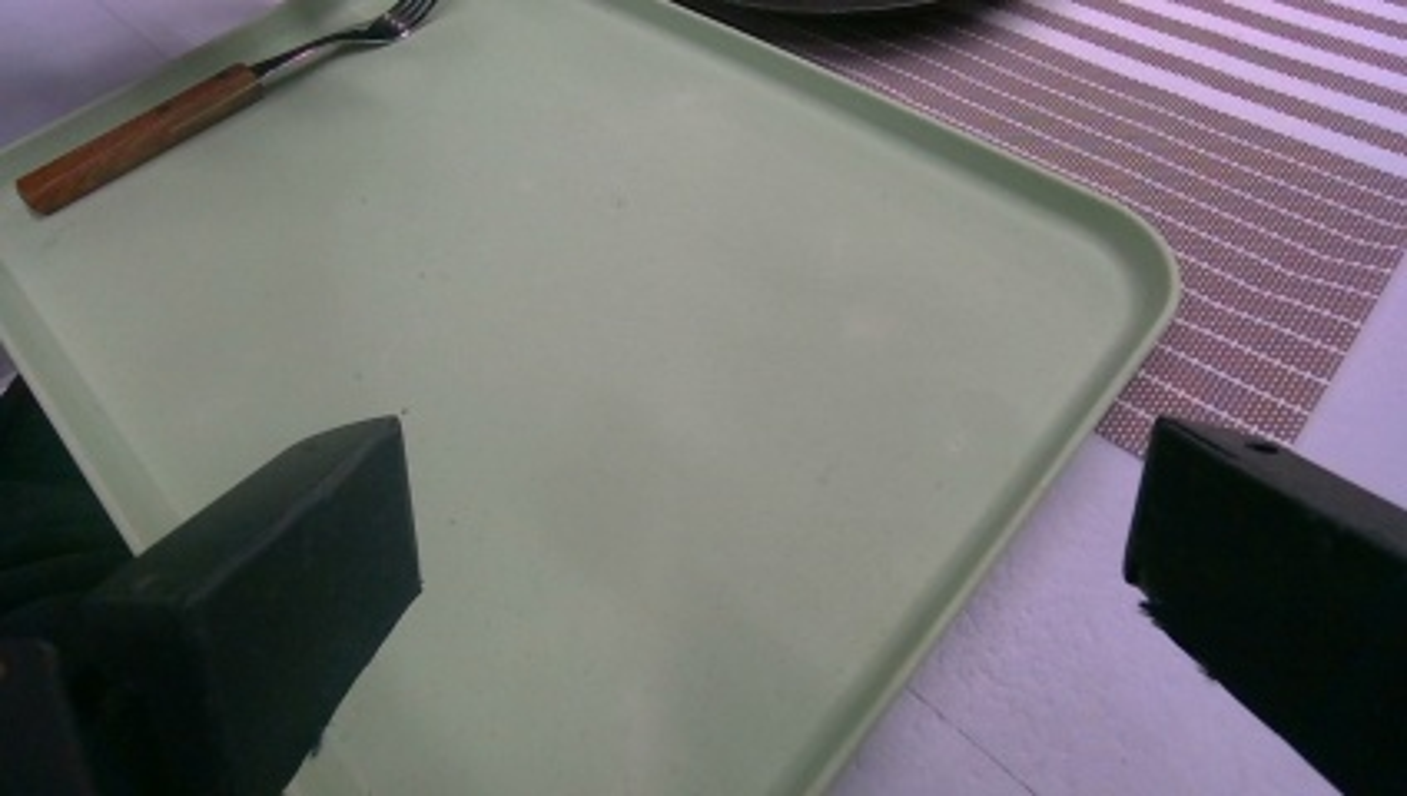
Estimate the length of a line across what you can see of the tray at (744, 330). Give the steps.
Physical size ≈ 31.4 cm
Edges: (44, 398), (1110, 398)
Size in pixels = 1110 - 44 = 1066 px
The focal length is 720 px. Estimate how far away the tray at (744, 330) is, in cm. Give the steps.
Depth = focal length * physical size / size in pixels = 720 * 31.4 / 1066 = 21.2 cm
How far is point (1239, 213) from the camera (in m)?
0.235
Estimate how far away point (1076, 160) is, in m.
0.253
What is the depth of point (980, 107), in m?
0.272
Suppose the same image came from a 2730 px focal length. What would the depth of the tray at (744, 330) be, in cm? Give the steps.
Depth = focal length * physical size / size in pixels = 2730 * 31.4 / 1066 = 80.4 cm
